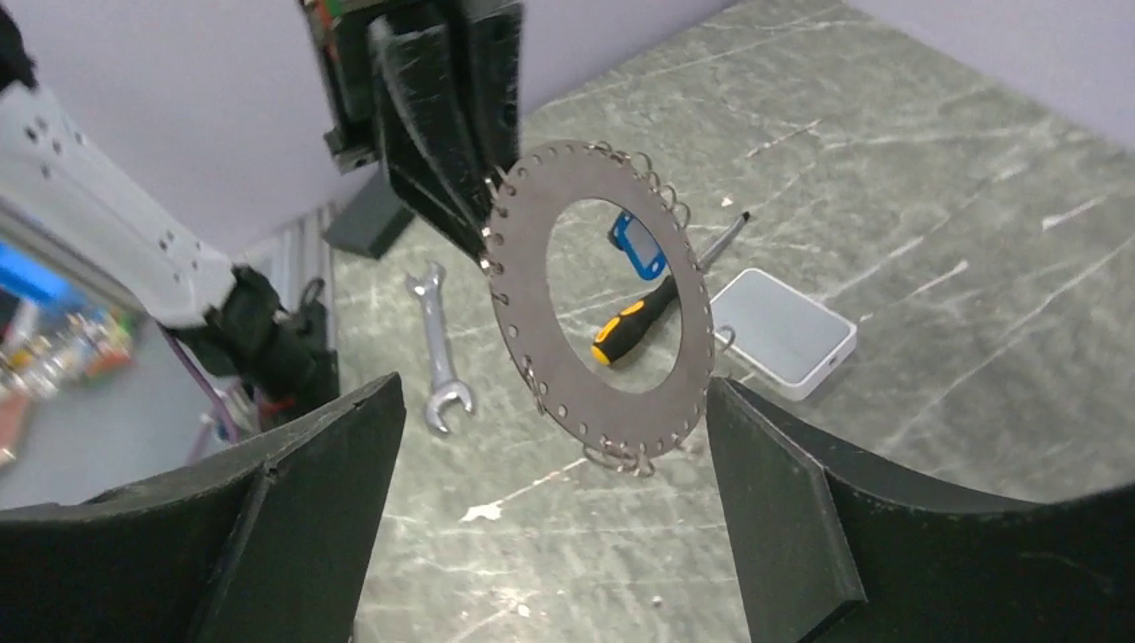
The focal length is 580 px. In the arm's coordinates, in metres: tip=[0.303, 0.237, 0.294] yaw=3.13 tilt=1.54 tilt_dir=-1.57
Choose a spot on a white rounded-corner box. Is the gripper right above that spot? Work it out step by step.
White rounded-corner box: pixel (794, 338)
Going straight down, the gripper lands at: (716, 619)
Offset right in the picture: about 0.087 m
Offset up in the picture: about 0.179 m
Picture right, in the arm's axes = (cos(yaw), sin(yaw)) = (cos(3.13), sin(3.13)) = (-1.000, 0.012)
Picture up, in the arm's axes = (-sin(yaw), cos(yaw)) = (-0.012, -1.000)
Move = offset right * picture right + offset up * picture up = 0.087 * (-1.000, 0.012) + 0.179 * (-0.012, -1.000) = (-0.089, -0.178) m
New position = tip + move = (0.303, 0.237) + (-0.089, -0.178) = (0.214, 0.059) m
Length of the move = sqrt((-0.089)^2 + (-0.178)^2) = 0.199 m
Lined up (within 0.02 m)? 0.199 >= 0.02, so no
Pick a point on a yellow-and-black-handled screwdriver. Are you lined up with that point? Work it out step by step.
Yellow-and-black-handled screwdriver: pixel (620, 335)
Going straight down, the gripper lands at: (716, 619)
Offset right in the picture: about -0.045 m
Offset up in the picture: about 0.211 m
Picture right, in the arm's axes = (cos(yaw), sin(yaw)) = (cos(3.13), sin(3.13)) = (-1.000, 0.012)
Picture up, in the arm's axes = (-sin(yaw), cos(yaw)) = (-0.012, -1.000)
Move = offset right * picture right + offset up * picture up = -0.045 * (-1.000, 0.012) + 0.211 * (-0.012, -1.000) = (0.042, -0.212) m
New position = tip + move = (0.303, 0.237) + (0.042, -0.212) = (0.345, 0.025) m
Length of the move = sqrt(0.042^2 + (-0.212)^2) = 0.216 m
Lined up (within 0.02 m)? 0.216 >= 0.02, so no
